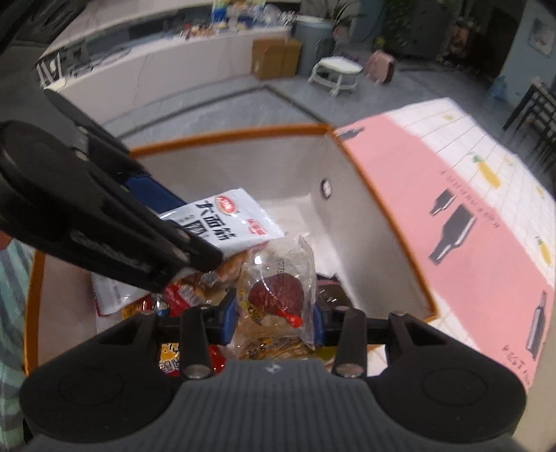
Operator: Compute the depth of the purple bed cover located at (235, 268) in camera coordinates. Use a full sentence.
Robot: This image doesn't seem to have a purple bed cover in it.
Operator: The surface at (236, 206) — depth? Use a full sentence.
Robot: From the lens, the surface at (236, 206) is about 19.2 centimetres away.
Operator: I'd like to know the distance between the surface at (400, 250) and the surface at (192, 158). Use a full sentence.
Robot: From the surface at (400, 250) to the surface at (192, 158) it is 20.5 centimetres.
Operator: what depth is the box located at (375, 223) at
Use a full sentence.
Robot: The estimated depth of the box located at (375, 223) from the camera is 21.2 centimetres.
